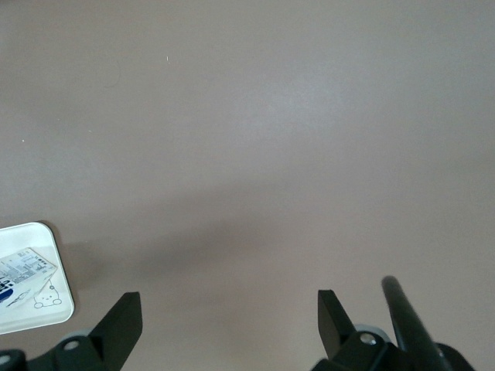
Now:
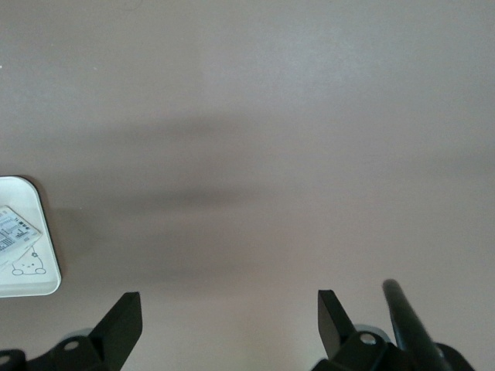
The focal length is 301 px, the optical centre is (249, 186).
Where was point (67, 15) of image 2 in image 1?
[68, 97]
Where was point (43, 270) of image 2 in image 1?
[59, 301]
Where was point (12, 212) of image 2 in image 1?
[33, 251]
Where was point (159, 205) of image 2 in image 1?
[148, 230]
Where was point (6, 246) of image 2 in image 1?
[28, 276]
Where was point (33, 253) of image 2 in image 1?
[50, 286]
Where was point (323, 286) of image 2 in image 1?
[298, 284]
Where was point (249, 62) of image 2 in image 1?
[202, 108]
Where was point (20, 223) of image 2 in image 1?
[39, 260]
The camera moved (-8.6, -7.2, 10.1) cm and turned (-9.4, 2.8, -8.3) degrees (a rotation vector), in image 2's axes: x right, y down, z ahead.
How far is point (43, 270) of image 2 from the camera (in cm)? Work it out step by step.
Same point in image 1: (59, 301)
Lens distortion: small
Corrected for the turn = (59, 301) rotated by (9.4, -2.8, 8.3) degrees = (35, 221)
Disparity in y = 221 - 270 = -49 px
Pixels from centre = 221 - 186 = 35 px
Depth = (focal length * move down - pixels from centre * move ahead) / disparity = (301 * (-7.2) - 35 * 10.1) / (-49) = (-2167.2 - 353.5) / (-49) = -2520.7 / (-49) = 51.4 cm
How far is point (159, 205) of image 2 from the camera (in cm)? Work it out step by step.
Same point in image 1: (148, 230)
Lens distortion: small
Corrected for the turn = (148, 230) rotated by (9.4, -2.8, 8.3) degrees = (130, 165)
Disparity in y = 165 - 205 = -40 px
Pixels from centre = 165 - 186 = -21 px
Depth = (focal length * move down - pixels from centre * move ahead) / disparity = (301 * (-7.2) - (-21) * 10.1) / (-40) = (-2167.2 - (-212.1)) / (-40) = -1955.1 / (-40) = 48.9 cm
